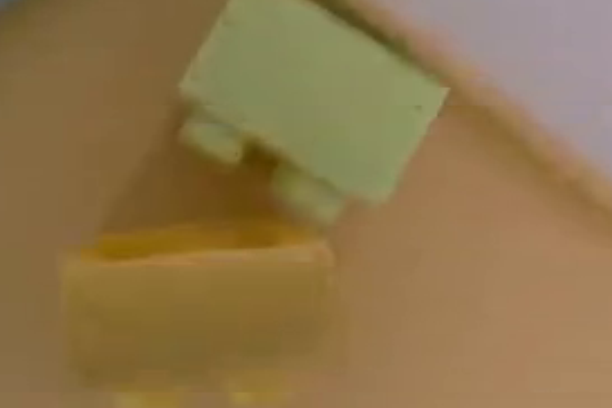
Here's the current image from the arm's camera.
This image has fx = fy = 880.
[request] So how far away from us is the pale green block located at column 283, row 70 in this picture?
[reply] Approximately 118 mm.
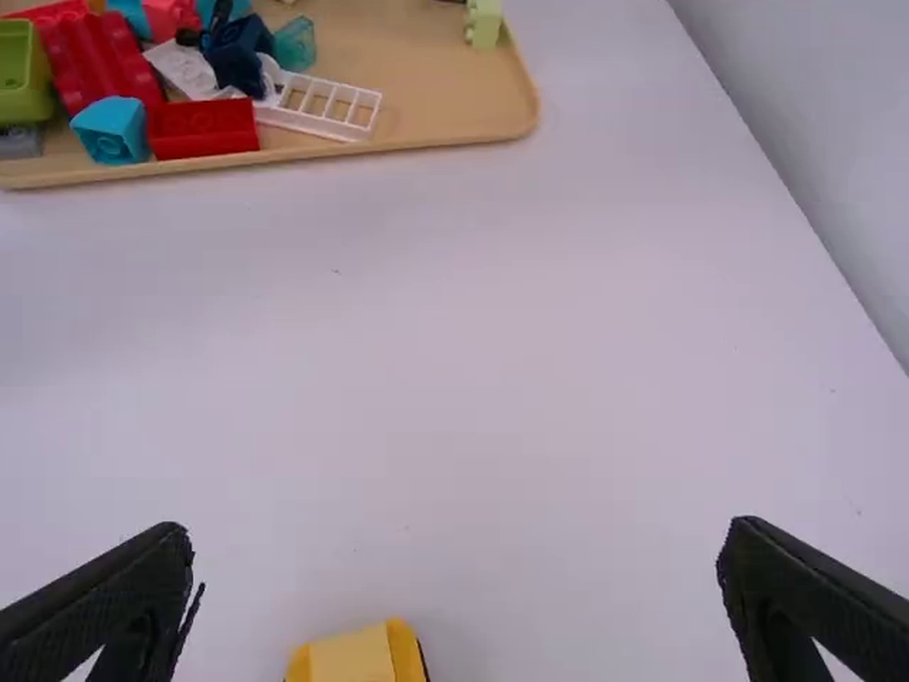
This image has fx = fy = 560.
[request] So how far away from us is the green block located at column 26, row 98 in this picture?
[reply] Approximately 323 mm.
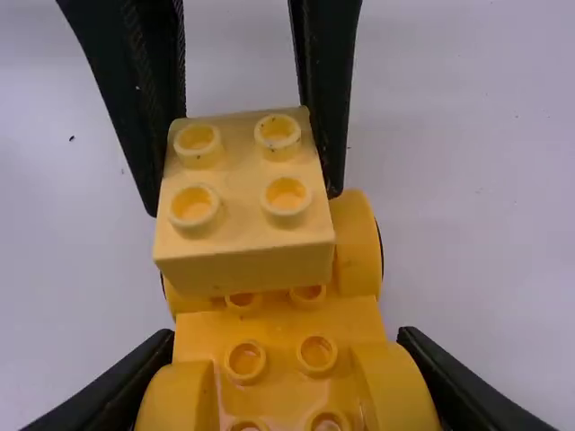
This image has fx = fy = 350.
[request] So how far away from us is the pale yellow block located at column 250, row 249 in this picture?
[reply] Approximately 62 mm.
